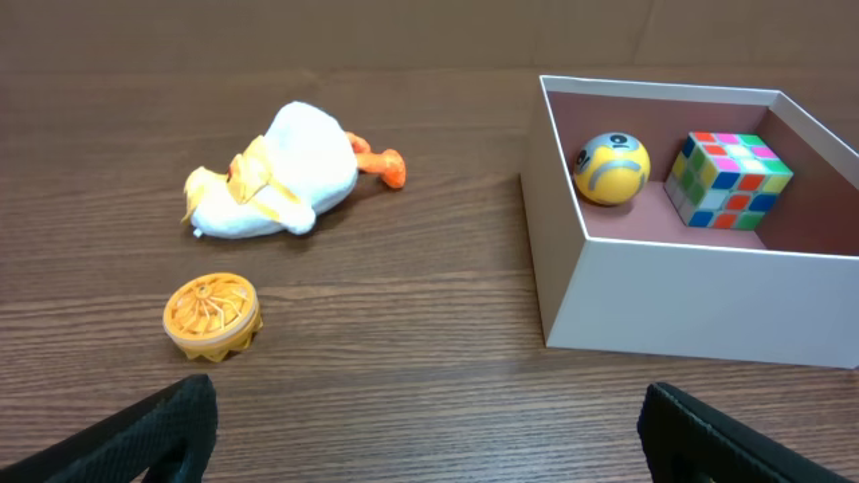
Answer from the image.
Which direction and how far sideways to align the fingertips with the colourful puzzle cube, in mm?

Right 222 millimeters

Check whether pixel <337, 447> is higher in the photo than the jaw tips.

No

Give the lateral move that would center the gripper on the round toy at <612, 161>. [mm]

Right 139 millimeters

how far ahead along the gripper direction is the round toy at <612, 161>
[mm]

About 257 millimeters

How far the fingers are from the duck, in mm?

About 242 millimeters

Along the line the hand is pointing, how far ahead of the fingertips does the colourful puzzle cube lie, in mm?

About 240 millimeters

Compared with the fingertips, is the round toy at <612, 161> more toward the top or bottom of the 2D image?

Top

